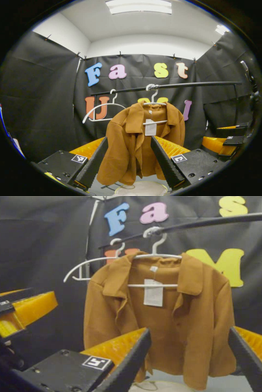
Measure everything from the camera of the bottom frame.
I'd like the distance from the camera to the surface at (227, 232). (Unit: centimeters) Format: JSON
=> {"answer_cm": 69.0}
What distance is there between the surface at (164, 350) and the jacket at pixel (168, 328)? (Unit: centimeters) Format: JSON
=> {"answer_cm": 13.4}
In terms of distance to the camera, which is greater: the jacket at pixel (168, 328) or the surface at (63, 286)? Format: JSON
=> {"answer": "surface at (63, 286)"}
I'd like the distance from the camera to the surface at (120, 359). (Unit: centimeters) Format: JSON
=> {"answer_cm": 10.1}
